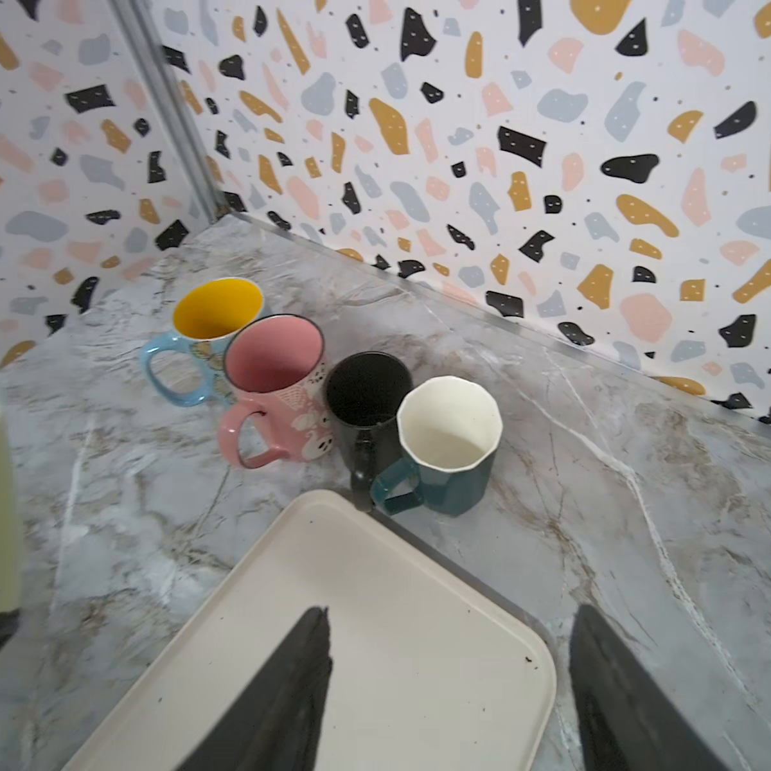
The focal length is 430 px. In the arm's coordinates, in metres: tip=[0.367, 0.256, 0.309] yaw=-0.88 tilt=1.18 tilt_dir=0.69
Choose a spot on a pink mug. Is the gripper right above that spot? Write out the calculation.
Pink mug: at (274, 354)
Where the gripper would land: (446, 735)
Gap right in the picture: about -0.167 m
Gap up in the picture: about 0.274 m
Picture right, in the arm's axes = (cos(yaw), sin(yaw)) = (cos(-0.88), sin(-0.88)) = (0.637, -0.771)
Picture up, in the arm's axes = (-sin(yaw), cos(yaw)) = (0.771, 0.637)
Move = gap right * picture right + gap up * picture up = -0.167 * (0.637, -0.771) + 0.274 * (0.771, 0.637) = (0.105, 0.303) m
Target = tip + move = (0.367, 0.256) + (0.105, 0.303) = (0.472, 0.559) m
Length of the move = sqrt(0.105^2 + 0.303^2) = 0.321 m
Lined up (within 0.02 m)? 0.321 >= 0.02, so no
